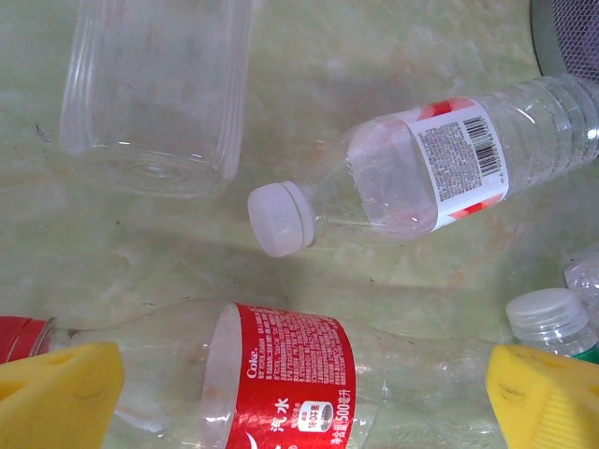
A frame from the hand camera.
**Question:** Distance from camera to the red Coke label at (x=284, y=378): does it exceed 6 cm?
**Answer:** Yes

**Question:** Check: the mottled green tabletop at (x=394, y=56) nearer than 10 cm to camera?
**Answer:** No

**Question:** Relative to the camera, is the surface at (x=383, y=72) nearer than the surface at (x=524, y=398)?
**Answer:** No

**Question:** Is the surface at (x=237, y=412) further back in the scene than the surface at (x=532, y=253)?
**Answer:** No

